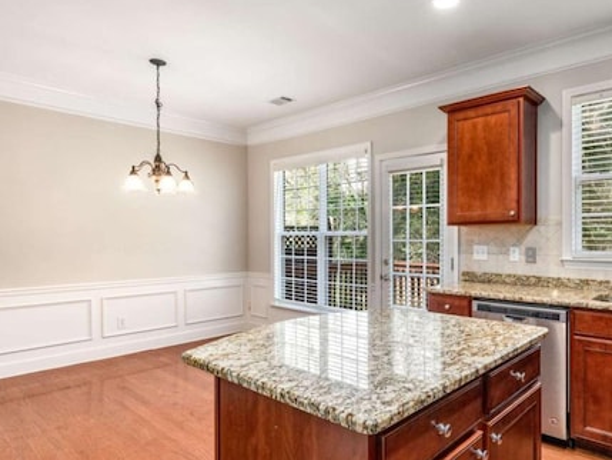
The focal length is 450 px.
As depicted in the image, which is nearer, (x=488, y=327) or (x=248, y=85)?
(x=488, y=327)

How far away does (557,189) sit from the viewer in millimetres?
3107

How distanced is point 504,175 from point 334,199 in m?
2.16

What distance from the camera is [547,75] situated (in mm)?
3184

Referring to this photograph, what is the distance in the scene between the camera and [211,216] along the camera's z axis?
19.0 ft

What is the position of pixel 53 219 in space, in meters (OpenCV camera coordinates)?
(-2.38, -0.10, 4.65)

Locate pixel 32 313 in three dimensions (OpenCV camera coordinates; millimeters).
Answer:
(-2515, 785, 4535)

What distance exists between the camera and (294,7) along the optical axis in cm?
287

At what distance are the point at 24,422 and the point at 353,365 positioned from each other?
120 inches

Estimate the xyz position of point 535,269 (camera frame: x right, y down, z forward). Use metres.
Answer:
(1.75, 0.30, 3.20)

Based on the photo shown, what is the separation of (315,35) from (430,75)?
1190 millimetres

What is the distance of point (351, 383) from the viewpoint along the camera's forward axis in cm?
116

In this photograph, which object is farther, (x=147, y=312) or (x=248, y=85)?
(x=147, y=312)

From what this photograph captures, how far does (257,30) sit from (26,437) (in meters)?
3.08

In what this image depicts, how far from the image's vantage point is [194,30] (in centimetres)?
326

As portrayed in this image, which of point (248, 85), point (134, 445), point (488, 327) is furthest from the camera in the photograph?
point (248, 85)

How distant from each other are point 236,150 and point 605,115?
4310 mm

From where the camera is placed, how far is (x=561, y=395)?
8.23 ft

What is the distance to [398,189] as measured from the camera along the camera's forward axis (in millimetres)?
4192

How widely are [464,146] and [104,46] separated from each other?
279 cm

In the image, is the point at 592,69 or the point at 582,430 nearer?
the point at 582,430

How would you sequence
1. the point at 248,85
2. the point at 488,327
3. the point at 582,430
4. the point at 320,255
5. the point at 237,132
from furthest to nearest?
the point at 237,132, the point at 320,255, the point at 248,85, the point at 582,430, the point at 488,327

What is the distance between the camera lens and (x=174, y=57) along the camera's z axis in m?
3.75
